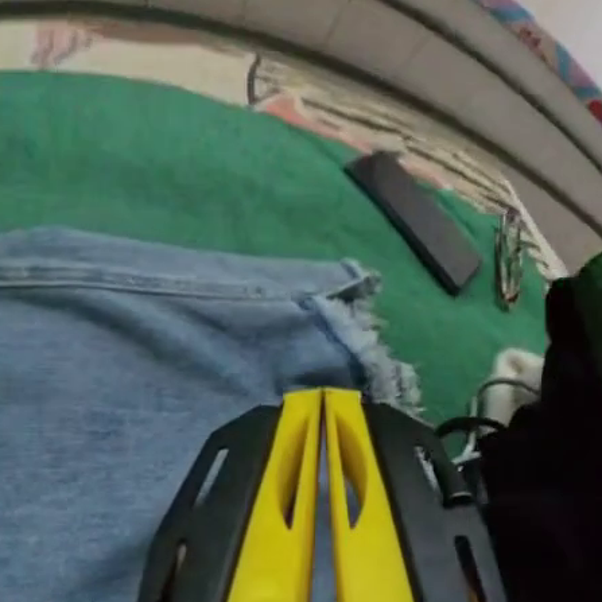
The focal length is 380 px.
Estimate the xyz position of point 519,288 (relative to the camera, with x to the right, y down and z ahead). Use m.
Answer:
(0.377, -0.039, 0.604)

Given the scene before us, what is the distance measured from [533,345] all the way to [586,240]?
7.792 ft

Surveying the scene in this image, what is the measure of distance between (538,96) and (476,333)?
1.542m

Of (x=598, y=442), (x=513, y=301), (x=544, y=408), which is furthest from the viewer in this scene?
(x=513, y=301)

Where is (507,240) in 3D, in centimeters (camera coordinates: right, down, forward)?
(38.8, -13.5, 67.3)

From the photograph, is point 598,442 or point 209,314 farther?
point 209,314

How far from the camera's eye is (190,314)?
29.2 centimetres

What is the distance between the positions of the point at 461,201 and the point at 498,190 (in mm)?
333

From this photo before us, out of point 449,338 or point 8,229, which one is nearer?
point 8,229

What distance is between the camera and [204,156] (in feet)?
1.524

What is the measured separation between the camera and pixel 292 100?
27.29 inches

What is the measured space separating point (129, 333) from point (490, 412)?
37.1cm

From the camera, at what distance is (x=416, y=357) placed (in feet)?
1.408

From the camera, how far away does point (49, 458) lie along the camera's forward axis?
0.208 meters

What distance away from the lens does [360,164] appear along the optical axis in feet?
1.906

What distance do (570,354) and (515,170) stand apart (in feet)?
6.214

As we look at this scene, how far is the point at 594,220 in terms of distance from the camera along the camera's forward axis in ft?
6.773

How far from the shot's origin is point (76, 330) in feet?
0.857

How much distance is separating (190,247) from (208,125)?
0.731ft

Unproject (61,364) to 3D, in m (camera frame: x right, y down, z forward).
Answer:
(-0.175, 0.036, 0.244)

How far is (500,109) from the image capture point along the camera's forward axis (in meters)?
1.481

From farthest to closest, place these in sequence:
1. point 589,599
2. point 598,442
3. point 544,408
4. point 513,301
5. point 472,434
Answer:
1. point 513,301
2. point 472,434
3. point 544,408
4. point 598,442
5. point 589,599
